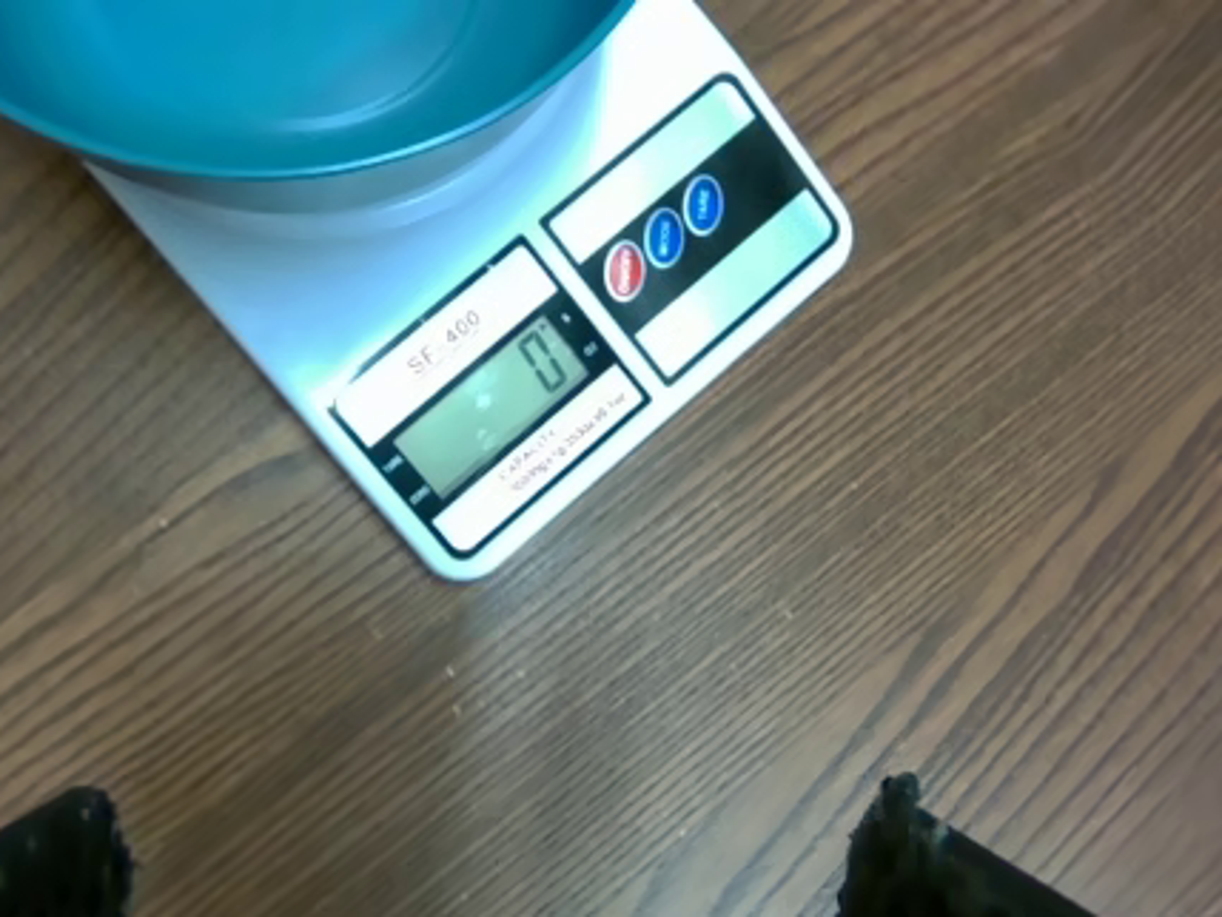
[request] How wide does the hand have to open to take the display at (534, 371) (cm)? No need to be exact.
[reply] 2 centimetres
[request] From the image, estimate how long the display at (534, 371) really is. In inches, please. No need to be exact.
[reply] 2 inches
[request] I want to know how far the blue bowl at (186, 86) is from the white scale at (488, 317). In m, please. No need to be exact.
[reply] 0.09 metres
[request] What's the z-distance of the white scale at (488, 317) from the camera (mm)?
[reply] 239 millimetres
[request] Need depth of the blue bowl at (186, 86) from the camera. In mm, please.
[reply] 213 millimetres
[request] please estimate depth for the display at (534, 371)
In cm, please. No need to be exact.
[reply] 24 centimetres
